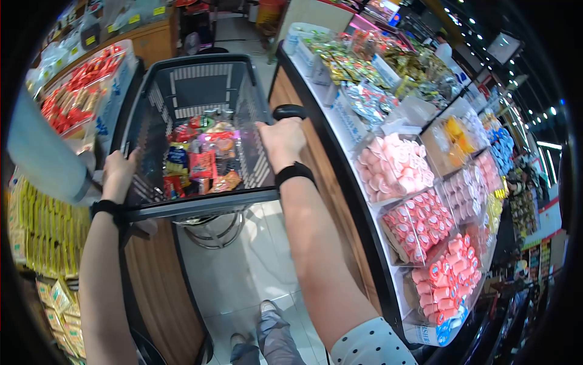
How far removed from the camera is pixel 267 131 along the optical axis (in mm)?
334

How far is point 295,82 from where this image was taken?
0.71m

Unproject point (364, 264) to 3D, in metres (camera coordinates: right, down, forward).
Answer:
(0.250, 0.257, 0.548)

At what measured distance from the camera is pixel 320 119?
24.91 inches

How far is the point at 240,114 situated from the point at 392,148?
0.50 meters

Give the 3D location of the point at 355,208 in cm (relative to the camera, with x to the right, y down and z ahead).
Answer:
(20.2, 6.5, 53.9)

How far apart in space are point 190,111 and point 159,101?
0.461 ft

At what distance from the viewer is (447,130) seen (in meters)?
0.54

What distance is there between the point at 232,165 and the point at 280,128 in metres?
0.30

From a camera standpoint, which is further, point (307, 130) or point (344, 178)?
point (307, 130)

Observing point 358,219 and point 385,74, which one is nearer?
point 358,219

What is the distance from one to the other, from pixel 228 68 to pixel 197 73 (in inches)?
3.97

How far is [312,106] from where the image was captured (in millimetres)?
654

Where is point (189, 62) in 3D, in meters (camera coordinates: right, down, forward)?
(-0.321, -0.400, 0.439)

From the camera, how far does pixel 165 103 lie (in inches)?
18.15

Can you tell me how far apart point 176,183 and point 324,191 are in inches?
20.64

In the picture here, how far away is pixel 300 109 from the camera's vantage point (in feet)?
1.29

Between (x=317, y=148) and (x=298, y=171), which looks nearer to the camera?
(x=298, y=171)

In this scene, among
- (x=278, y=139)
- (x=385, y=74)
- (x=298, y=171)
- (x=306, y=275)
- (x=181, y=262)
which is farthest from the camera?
(x=181, y=262)

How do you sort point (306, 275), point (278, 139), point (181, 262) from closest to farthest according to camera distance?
point (306, 275) → point (278, 139) → point (181, 262)

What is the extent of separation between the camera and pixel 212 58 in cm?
45.7

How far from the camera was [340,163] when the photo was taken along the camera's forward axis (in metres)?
0.57

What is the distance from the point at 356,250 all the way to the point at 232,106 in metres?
0.66
